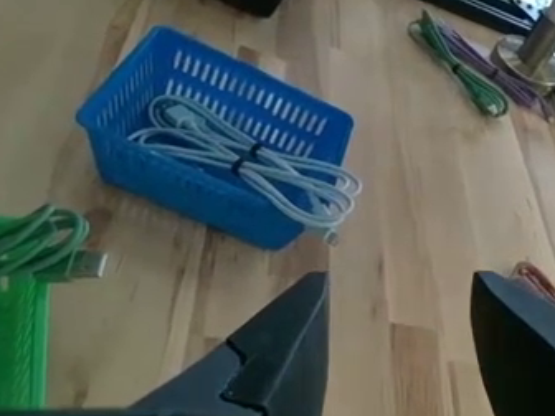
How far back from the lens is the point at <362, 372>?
0.340 m.
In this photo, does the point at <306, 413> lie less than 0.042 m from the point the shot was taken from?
No.
